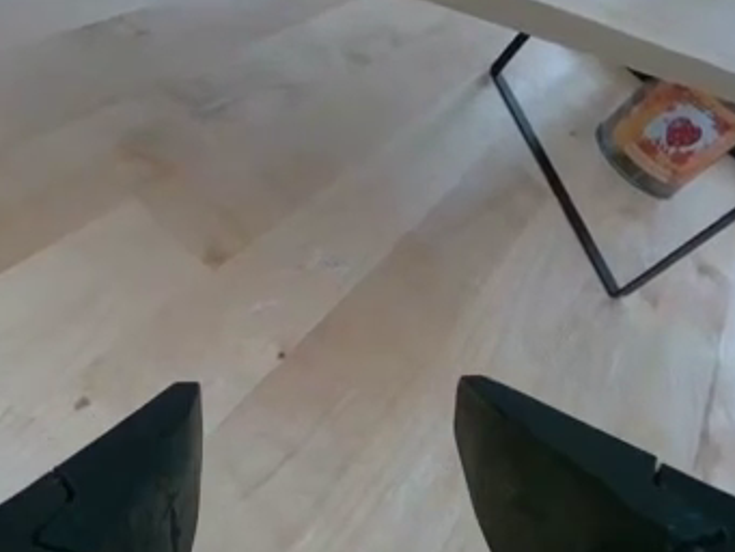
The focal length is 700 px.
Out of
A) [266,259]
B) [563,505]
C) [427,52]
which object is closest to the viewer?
[563,505]

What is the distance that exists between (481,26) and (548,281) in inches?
10.21

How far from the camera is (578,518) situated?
0.250ft

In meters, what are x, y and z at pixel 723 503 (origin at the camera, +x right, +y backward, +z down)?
(0.033, -0.071, 0.022)

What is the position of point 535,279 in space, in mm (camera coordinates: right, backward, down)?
(91, -408, 2)

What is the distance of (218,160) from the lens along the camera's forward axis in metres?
0.33

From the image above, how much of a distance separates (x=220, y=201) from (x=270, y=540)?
15.1cm

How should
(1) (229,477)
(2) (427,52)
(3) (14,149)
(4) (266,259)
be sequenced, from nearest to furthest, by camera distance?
(1) (229,477) → (3) (14,149) → (4) (266,259) → (2) (427,52)

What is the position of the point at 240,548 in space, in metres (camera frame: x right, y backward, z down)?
(-0.042, -0.223, 0.089)

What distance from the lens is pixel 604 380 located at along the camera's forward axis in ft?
1.27

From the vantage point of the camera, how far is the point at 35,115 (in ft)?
0.93

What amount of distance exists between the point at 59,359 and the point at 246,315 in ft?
0.26

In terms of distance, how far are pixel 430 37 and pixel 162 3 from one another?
0.697 ft

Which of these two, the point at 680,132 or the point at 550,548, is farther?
the point at 680,132

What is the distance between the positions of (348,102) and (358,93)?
0.051 feet

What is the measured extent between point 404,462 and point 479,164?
229mm

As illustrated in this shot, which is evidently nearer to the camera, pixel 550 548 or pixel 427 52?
pixel 550 548

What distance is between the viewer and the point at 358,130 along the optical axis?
0.40m

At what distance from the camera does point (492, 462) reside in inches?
3.75

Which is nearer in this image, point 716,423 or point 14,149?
point 14,149

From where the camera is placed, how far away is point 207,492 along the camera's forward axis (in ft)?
0.75

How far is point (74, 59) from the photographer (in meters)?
0.32

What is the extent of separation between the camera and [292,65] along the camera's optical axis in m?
0.41
